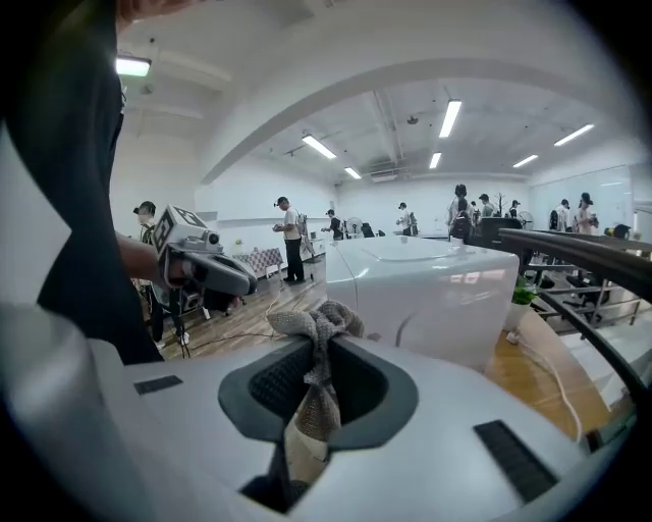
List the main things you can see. Gripper, woven cloth, white box-shaped object, people, handheld device, potted plant, black railing, ceiling lights.
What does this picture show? Your gripper holds a greyish woven cloth beside a glossy white box-shaped object, in a large white room where several people are standing, one nearby holding a handheld device.
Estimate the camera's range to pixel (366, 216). 5.5 metres.
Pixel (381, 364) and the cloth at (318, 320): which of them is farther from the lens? The cloth at (318, 320).
